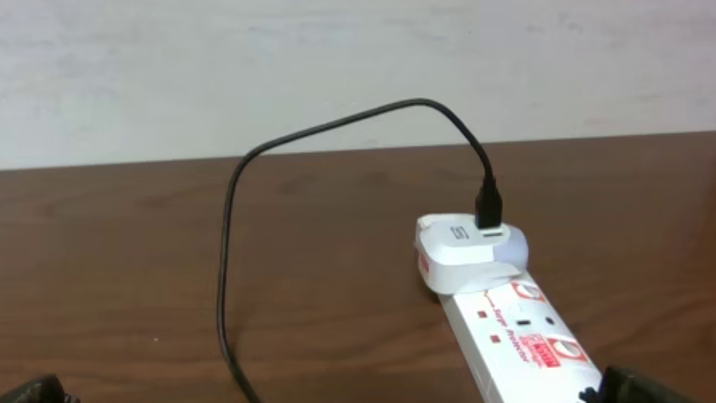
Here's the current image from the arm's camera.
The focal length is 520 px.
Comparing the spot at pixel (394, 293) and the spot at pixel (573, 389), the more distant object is the spot at pixel (394, 293).
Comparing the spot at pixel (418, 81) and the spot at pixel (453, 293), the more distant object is the spot at pixel (418, 81).
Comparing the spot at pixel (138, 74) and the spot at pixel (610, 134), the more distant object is the spot at pixel (610, 134).
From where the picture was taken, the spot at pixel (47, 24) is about 0.513 m away.
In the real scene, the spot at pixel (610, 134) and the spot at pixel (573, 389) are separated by 0.474 m, point to point.
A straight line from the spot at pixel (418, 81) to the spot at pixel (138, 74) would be 0.305 m long.
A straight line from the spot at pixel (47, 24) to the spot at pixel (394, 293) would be 0.441 m long.
